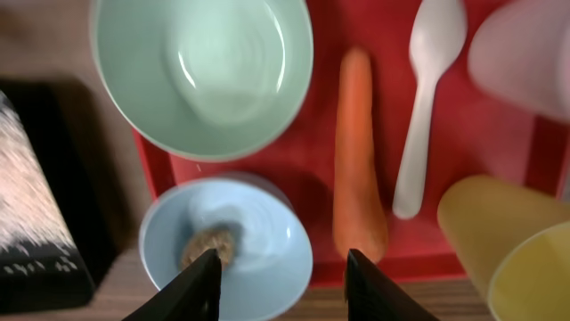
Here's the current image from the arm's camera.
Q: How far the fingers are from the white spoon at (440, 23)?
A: Close to 17.9 centimeters.
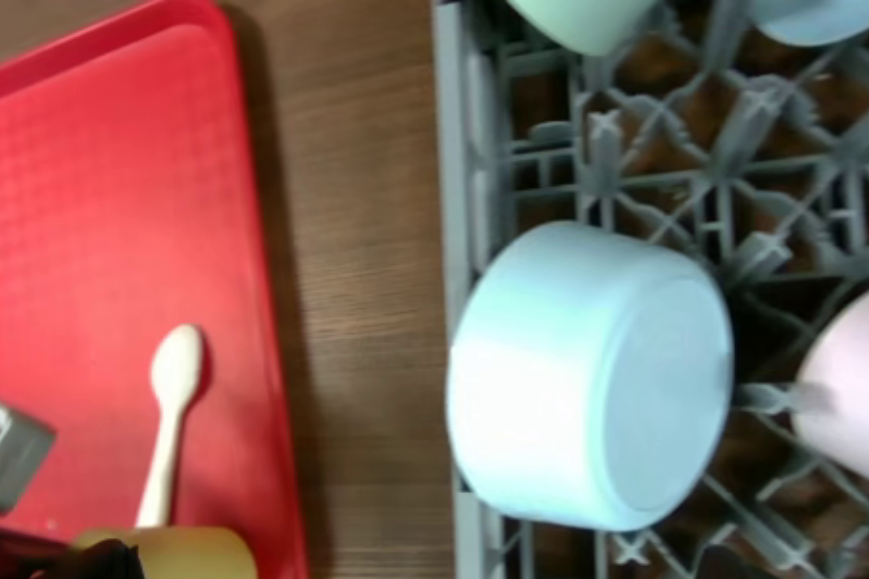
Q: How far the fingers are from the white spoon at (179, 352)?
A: Close to 31.8 centimeters.
